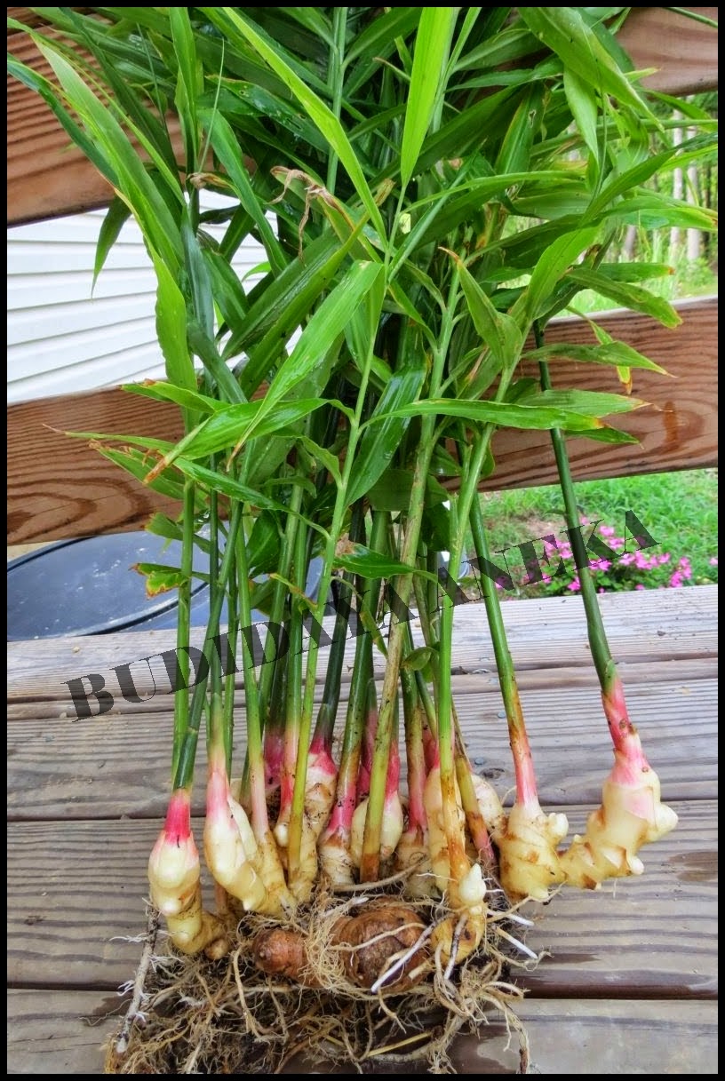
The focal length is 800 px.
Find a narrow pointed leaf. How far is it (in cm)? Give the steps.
Pixel: (314, 114)
Edges: (230, 8), (384, 234)
Apparent span = sqrt((384 - 230)^2 + (234 - 8)^2) = 273 px
True span ≈ 18.0 cm
Depth = focal length * true span / apparent span = 800 * 18.0 / 273 = 52.7 cm
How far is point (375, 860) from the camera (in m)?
0.709
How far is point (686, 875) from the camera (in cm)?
76.7
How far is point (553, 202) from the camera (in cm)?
68.6
